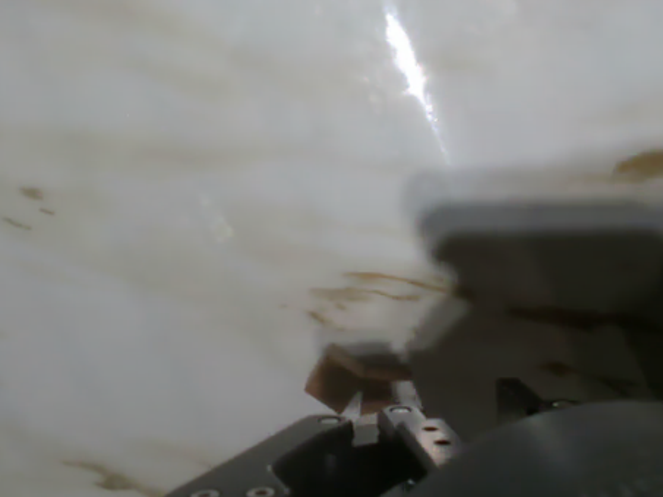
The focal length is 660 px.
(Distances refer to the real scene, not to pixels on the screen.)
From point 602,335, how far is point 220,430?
7.07 inches

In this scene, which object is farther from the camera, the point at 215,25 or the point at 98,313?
the point at 98,313

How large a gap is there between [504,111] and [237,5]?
0.12 meters

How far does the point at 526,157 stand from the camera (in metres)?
0.28

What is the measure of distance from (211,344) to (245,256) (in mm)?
45

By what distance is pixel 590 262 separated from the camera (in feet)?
0.92

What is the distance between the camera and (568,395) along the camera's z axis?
29.2 cm

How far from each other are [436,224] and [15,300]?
0.662 ft

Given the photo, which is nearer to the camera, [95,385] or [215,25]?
[215,25]

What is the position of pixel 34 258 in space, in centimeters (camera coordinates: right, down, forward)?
(-13.9, 0.4, 31.4)

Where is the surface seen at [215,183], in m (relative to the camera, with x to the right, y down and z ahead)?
(-0.052, -0.029, 0.297)

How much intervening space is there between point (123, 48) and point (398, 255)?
15.1 cm

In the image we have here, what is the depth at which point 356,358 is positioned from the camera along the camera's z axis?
0.30 m

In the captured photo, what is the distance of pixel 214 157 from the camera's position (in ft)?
0.97

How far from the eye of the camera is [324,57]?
28.3 centimetres

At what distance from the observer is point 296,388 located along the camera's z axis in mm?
308

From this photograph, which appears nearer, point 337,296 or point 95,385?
point 337,296

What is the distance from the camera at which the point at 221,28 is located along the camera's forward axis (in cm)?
28.6

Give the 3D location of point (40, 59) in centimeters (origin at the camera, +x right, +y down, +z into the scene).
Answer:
(-13.0, -8.5, 29.9)

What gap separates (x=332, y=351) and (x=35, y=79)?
182mm

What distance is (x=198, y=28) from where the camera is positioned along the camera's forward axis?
0.943 ft
